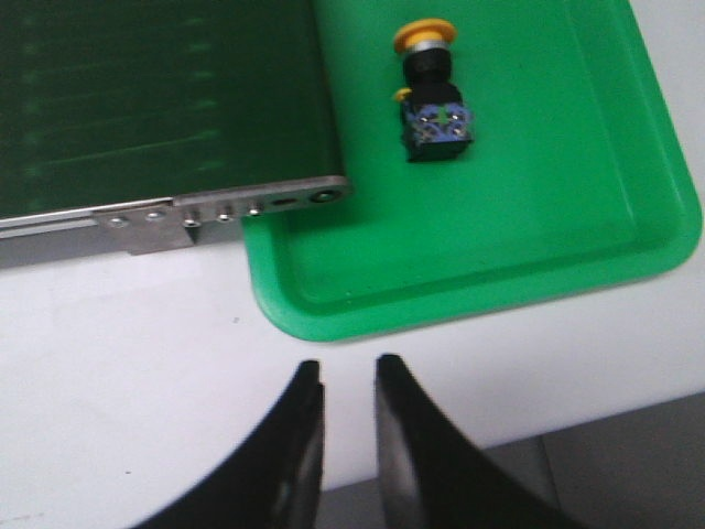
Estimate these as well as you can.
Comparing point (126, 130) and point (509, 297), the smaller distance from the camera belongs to point (126, 130).
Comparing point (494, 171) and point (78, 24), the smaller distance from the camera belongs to point (78, 24).
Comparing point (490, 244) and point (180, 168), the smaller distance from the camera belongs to point (180, 168).
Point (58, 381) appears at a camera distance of 0.272 m.
